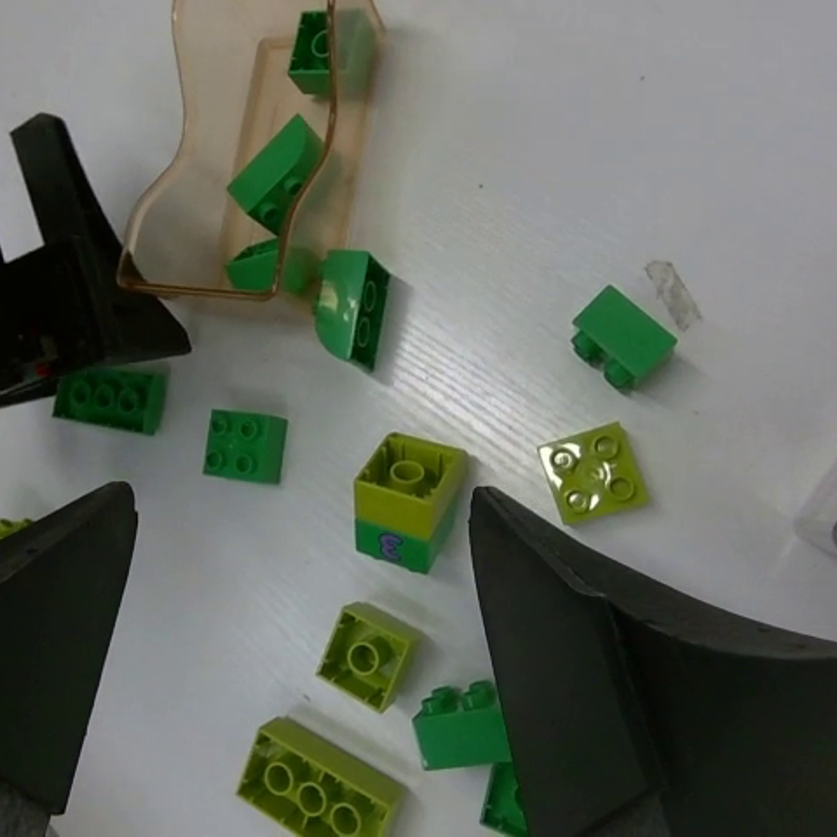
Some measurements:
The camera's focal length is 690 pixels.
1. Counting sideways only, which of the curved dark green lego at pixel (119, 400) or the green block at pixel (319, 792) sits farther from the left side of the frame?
The green block
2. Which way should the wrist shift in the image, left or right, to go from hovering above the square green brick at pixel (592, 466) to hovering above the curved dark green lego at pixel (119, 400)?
Left
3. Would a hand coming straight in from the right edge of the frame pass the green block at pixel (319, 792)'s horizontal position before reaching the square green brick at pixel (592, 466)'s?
No
